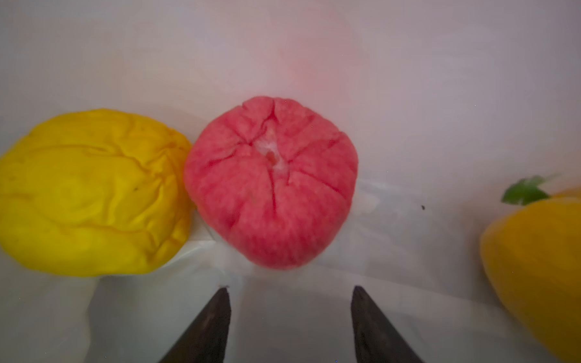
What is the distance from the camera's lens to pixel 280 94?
16.3 centimetres

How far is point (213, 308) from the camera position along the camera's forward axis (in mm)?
80

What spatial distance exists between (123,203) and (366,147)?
132 mm

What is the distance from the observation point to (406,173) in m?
0.14

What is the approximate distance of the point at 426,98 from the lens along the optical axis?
0.16 meters

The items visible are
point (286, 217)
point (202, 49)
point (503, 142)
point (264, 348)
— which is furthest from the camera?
point (202, 49)

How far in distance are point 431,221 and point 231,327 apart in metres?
0.12

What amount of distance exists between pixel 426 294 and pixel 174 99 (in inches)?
7.95

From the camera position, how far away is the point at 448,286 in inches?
4.49

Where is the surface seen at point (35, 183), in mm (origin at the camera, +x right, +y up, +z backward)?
(-87, -1, -74)

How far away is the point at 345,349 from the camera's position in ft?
0.35

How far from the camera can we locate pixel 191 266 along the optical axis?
12.2cm

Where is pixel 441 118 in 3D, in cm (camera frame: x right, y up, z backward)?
(10.4, 4.0, -14.9)

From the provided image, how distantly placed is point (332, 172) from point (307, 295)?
6.6cm

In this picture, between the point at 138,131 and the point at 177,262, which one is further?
the point at 177,262

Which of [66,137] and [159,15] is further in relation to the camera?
[159,15]

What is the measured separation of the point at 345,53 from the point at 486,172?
0.416 ft

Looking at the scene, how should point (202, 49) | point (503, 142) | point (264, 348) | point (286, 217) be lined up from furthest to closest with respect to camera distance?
point (202, 49), point (503, 142), point (264, 348), point (286, 217)

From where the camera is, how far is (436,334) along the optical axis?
10.7cm

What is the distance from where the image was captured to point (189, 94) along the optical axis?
6.53 inches

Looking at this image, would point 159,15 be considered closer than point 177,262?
No

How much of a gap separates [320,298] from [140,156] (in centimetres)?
10.4

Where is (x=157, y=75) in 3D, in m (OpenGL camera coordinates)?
(-0.109, 0.081, -0.174)
